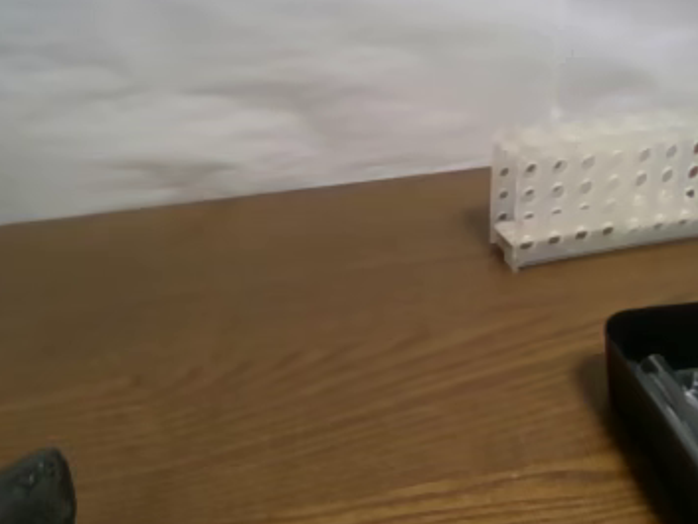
Q: Report the depth difference of point (196,139) with respect to point (550,186). I need it in centimetres. Leave out the unit.
A: 15
Q: What's the z-distance of point (218,386) from the camera in centimetres? Leave out the unit.
A: 39
Q: Looking at this photo, is point (424,337) farther from the camera than point (339,275)? Reply YES or NO.
A: NO
